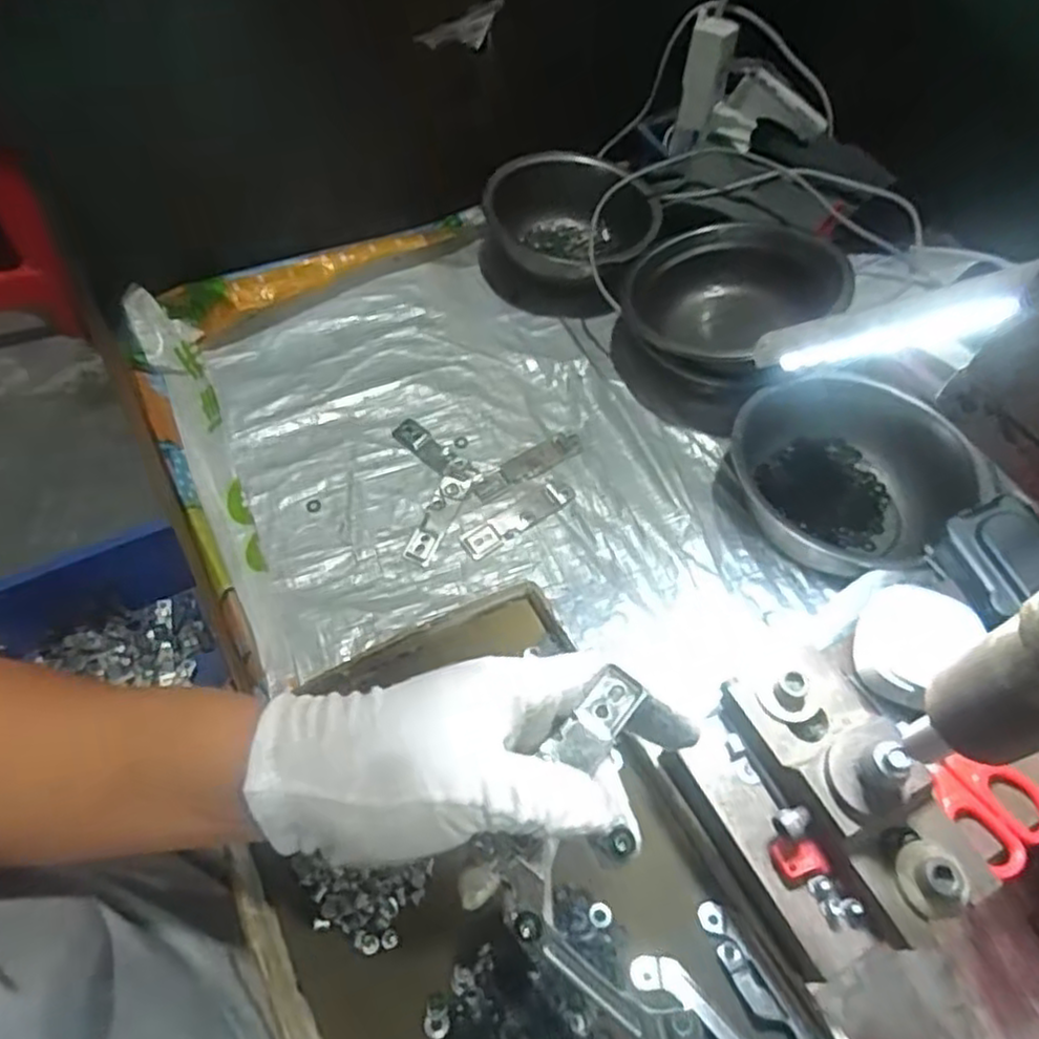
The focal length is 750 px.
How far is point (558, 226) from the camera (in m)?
0.614
